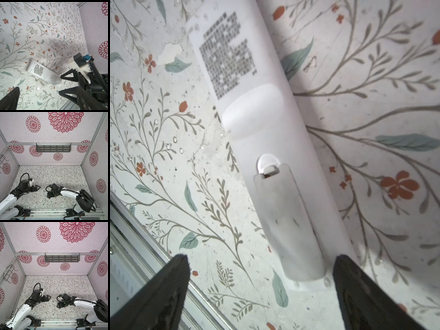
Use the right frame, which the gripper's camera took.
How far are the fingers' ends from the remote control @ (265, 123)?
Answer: approx. 2.8 inches
